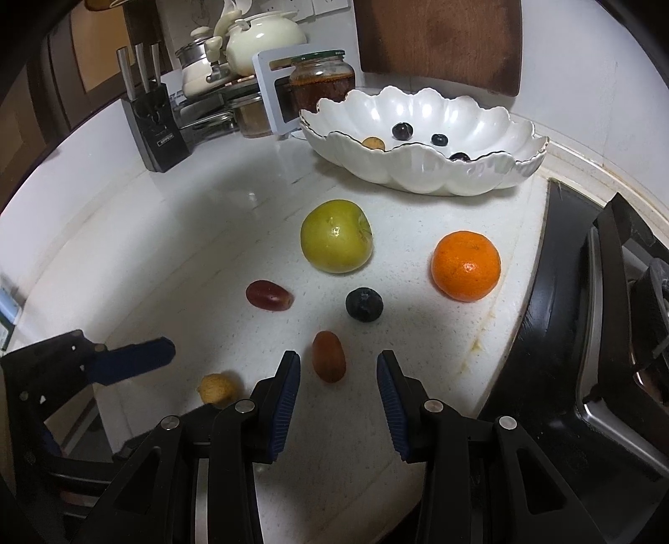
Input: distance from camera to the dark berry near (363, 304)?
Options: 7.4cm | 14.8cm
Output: 14.8cm
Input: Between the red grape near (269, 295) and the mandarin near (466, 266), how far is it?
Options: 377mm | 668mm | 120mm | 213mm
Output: 120mm
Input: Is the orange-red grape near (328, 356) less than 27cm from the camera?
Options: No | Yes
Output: Yes
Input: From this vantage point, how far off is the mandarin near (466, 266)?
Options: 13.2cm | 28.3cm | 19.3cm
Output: 13.2cm
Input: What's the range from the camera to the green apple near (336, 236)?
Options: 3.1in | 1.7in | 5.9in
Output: 5.9in
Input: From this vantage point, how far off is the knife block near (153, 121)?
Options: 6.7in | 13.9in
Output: 13.9in
